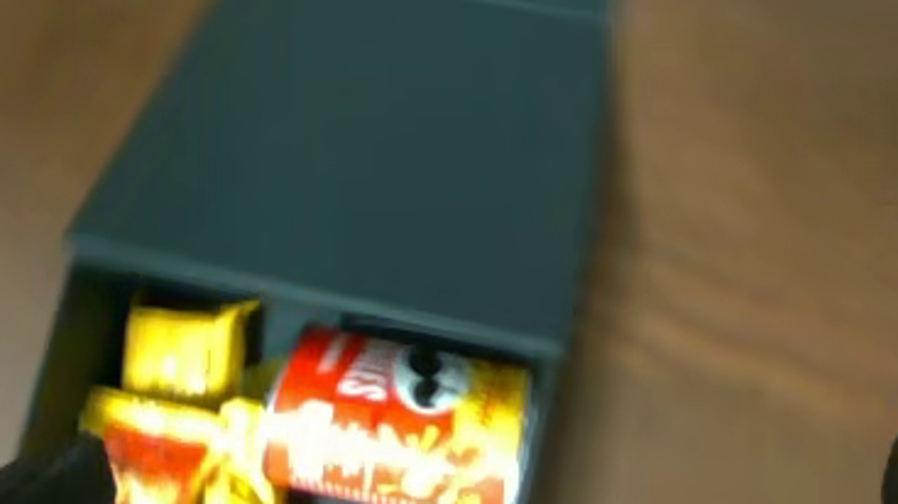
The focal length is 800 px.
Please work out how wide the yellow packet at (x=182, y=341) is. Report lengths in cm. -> Probably around 5.0cm.
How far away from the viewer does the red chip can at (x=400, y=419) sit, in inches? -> Somewhere near 12.0in.
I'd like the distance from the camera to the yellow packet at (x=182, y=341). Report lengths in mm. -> Maybe 350mm.
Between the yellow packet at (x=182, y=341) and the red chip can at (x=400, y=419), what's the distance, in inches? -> Just about 4.5in.
